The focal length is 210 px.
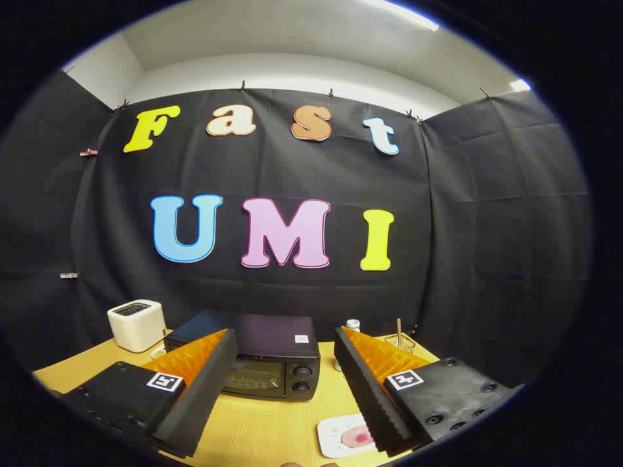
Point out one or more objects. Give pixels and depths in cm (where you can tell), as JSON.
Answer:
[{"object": "stick", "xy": [399, 337], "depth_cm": 54.3}, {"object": "small white-capped bottle", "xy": [352, 325]}, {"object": "white slot toaster", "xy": [135, 324], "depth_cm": 39.8}, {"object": "black toaster oven", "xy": [276, 363], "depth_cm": 31.3}, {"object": "wooden table", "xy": [263, 431]}, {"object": "white plate", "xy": [335, 433]}]

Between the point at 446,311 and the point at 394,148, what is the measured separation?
3.320 feet

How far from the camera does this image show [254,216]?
816 mm

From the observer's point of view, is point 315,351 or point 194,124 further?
point 194,124

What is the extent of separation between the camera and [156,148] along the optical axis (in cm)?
73.7

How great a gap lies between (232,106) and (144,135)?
19.66 inches

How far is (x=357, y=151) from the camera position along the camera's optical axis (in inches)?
37.87

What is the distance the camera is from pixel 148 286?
0.677 m

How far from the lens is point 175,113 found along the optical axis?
2.545 feet

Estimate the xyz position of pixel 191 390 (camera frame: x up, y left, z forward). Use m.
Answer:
(-0.077, 0.048, 0.054)

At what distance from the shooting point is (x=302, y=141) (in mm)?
904

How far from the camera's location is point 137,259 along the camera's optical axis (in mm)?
676

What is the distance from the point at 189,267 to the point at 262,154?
631 mm

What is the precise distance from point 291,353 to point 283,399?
0.516 ft

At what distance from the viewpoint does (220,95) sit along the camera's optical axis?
84.1cm

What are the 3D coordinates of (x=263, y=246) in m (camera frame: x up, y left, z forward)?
(-0.059, 0.185, 0.813)

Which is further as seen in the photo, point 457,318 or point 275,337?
point 457,318

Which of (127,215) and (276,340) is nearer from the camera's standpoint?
(276,340)
